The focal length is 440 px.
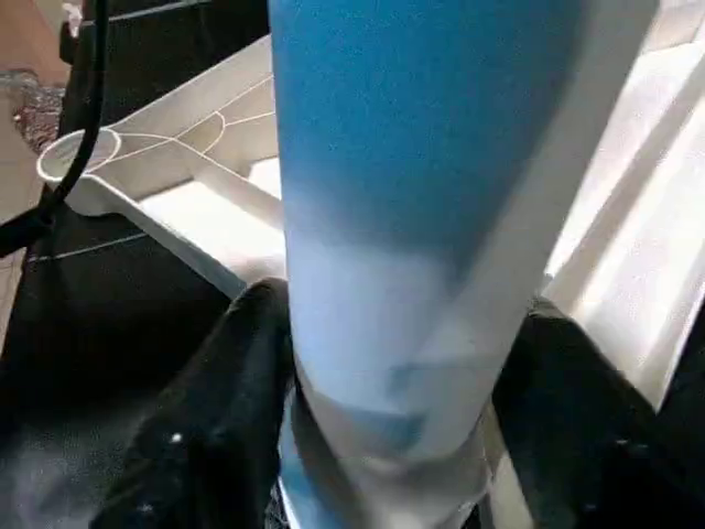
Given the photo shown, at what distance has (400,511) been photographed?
91 millimetres

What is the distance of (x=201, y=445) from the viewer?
58 mm

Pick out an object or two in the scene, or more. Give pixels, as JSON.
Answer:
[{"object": "leg", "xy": [408, 219]}]

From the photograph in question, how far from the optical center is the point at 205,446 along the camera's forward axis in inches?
2.30
